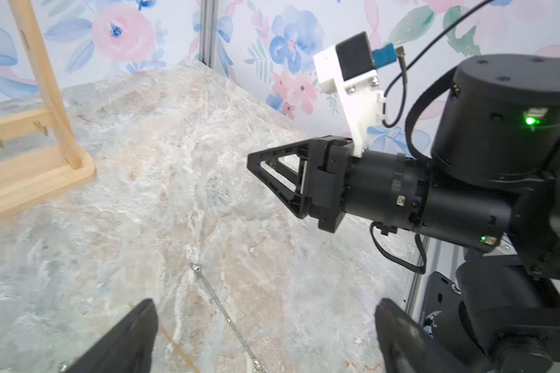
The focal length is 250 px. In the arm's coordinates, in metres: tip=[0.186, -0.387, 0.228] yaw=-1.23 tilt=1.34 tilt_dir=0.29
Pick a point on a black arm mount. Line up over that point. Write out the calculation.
Black arm mount: at (512, 177)
Where the gripper would land: below the picture
Error right in the picture ≈ 0.145 m
Error up in the picture ≈ 0.071 m
Picture right, in the arm's axes = (cos(yaw), sin(yaw)) = (cos(-1.23), sin(-1.23)) = (0.334, -0.942)
Picture up, in the arm's axes = (-sin(yaw), cos(yaw)) = (0.942, 0.334)
Move = error right × picture right + error up × picture up = 0.145 × (0.334, -0.942) + 0.071 × (0.942, 0.334) = (0.115, -0.113) m
Target = tip + move = (0.186, -0.387) + (0.115, -0.113) = (0.301, -0.500) m
Length of the move = √(0.115² + (-0.113)²) = 0.161 m
Lined up already (within 0.02 m)? 0.161 ≥ 0.02, so no
